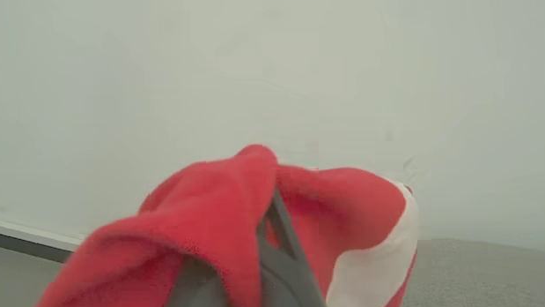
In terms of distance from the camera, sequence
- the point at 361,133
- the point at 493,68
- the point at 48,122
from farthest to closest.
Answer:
the point at 48,122 > the point at 361,133 > the point at 493,68

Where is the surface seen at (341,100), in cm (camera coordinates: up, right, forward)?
(7.1, 9.1, 58.3)

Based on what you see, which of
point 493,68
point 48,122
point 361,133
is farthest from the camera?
point 48,122

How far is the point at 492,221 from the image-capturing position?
1.971ft

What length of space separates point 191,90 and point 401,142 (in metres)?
0.306

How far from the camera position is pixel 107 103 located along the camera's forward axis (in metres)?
0.669

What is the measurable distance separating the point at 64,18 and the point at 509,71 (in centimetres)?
60.5

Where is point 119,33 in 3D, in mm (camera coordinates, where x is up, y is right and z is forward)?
(172, -219, 618)

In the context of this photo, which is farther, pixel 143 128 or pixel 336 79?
pixel 143 128

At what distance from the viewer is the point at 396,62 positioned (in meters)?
0.548

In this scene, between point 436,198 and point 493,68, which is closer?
point 493,68

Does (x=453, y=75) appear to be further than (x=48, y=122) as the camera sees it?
No

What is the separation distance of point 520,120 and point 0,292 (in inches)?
35.47

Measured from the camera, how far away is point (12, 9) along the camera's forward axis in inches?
25.24

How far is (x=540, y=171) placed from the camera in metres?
0.559

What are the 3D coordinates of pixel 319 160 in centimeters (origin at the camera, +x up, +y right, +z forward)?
(-1.0, 6.6, 61.8)

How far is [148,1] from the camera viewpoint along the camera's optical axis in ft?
1.937

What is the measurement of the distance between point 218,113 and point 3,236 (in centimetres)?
56.2

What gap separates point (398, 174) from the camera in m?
0.606

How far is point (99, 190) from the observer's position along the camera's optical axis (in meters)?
0.744

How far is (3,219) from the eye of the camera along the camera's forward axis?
82.7 centimetres

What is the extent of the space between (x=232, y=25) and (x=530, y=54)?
364mm

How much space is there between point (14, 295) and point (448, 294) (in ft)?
2.468
